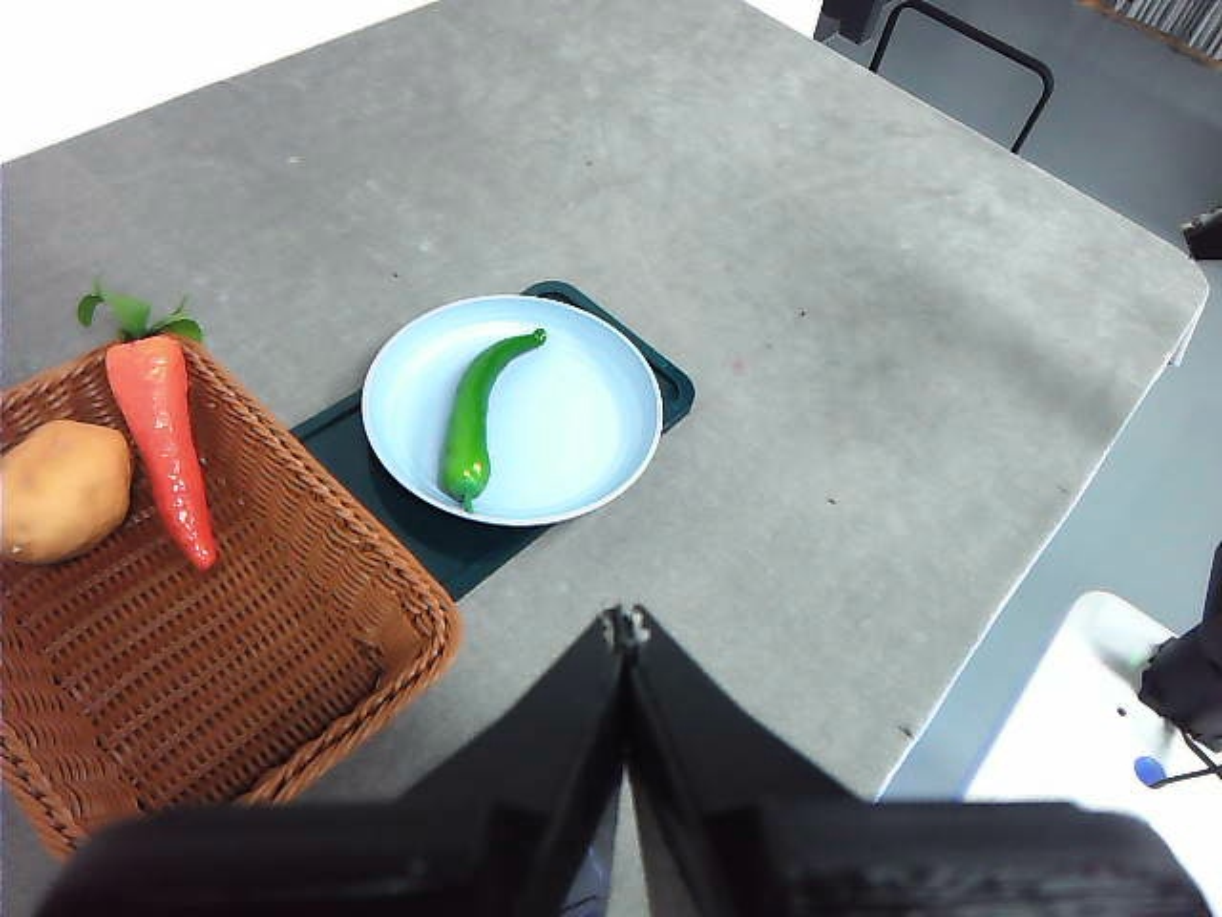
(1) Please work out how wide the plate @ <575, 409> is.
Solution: around 20.2 cm
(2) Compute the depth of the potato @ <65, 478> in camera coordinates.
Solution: around 45.8 cm
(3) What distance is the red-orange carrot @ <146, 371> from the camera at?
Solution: around 49.3 cm
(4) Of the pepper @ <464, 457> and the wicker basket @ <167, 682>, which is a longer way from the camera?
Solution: the pepper
